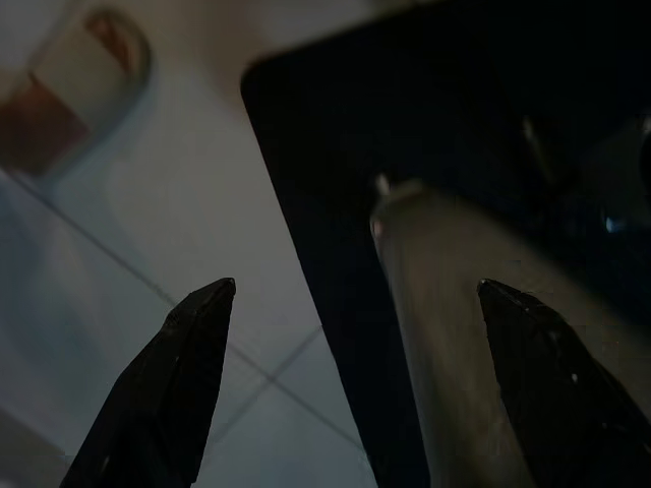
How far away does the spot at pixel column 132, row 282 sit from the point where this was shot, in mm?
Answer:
637 mm
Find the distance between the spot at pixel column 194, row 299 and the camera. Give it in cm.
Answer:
9.6 cm
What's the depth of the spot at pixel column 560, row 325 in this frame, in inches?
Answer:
3.3 in
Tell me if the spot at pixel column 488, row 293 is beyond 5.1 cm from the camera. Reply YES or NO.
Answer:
YES
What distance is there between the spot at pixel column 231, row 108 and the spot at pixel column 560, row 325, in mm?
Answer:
580 mm
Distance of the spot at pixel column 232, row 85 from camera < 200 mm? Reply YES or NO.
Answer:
NO
